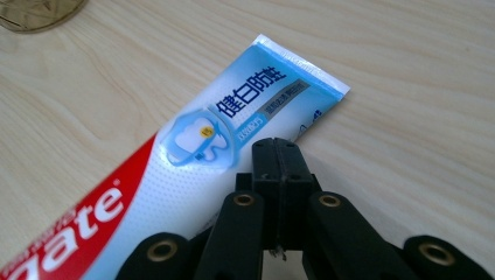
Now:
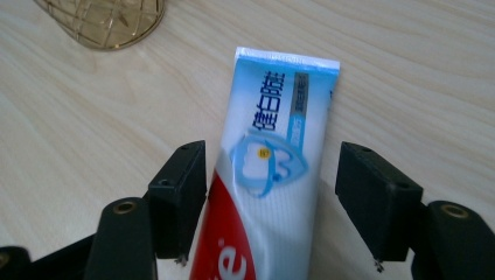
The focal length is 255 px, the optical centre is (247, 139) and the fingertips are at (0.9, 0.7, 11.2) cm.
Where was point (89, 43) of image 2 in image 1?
[10, 25]
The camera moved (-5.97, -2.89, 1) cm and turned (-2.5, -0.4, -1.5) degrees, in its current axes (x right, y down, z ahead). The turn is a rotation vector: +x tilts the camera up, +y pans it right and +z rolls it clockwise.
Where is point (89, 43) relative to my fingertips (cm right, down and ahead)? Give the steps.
In image 1: (10, 25)
Lens distortion: small
Without the rotation = (10, 25) rotated by (2.5, 0.4, 1.5) degrees = (12, 6)
Disparity in x = 12 − 89 = -77 px
Pixels from centre = 12 − 247 = -235 px
Depth = (focal length × move right − pixels from centre × move ahead) / disparity = (255 × (-5.97) − (-235) × 1) / (-77) = (-1522.35 − (-235)) / (-77) = -1287.35 / (-77) = 16.7 cm
Right of the camera = (x − centre x) × depth / focal length = (89 − 247) × 16.7 / 255 = -10.3 cm
Down from the camera = (y − centre y) × depth / focal length = (43 − 139) × 16.7 / 255 = -6.3 cm
From the fingertips = (right, down, depth) − fingertips = (-10.3, -6.3, 16.7) − (0.9, 0.7, 11.2) = (-11.2, -7.0, 5.5) cm
Between the fingers? no
